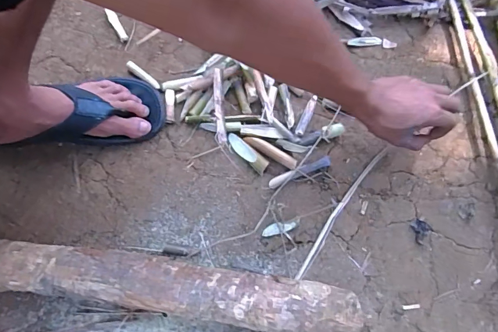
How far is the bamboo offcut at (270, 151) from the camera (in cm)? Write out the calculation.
Edges: (245, 137), (296, 166)
True size ≈ 8.7 cm
Size in the image = sqrt((296 - 245)^2 + (166 - 137)^2) = 59 px
Focal length ≈ 380 px
Distance = focal length * true size / size in the image = 380 * 8.7 / 59 = 56.0 cm
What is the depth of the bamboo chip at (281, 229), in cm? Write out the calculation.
Edges: (261, 232), (297, 226)
True size ≈ 5.0 cm
Size in the image = sqrt((297 - 261)^2 + (232 - 226)^2) = 36 px
Distance = focal length * true size / size in the image = 380 * 5.0 / 36 = 52.8 cm
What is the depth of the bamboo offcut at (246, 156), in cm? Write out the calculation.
Edges: (227, 137), (266, 170)
True size ≈ 7.6 cm
Size in the image = sqrt((266 - 227)^2 + (170 - 137)^2) = 51 px
Distance = focal length * true size / size in the image = 380 * 7.6 / 51 = 56.6 cm
